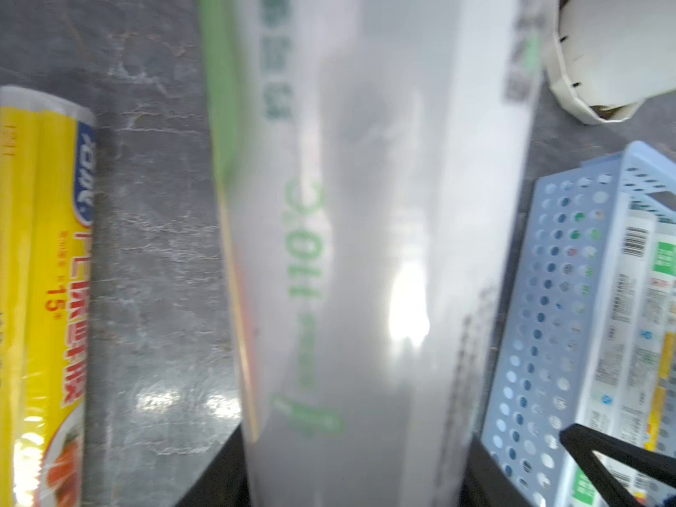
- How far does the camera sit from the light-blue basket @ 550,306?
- about 0.246 m
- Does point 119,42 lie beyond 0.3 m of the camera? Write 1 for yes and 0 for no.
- 0
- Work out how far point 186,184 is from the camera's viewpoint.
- about 0.206 m
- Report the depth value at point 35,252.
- about 0.153 m
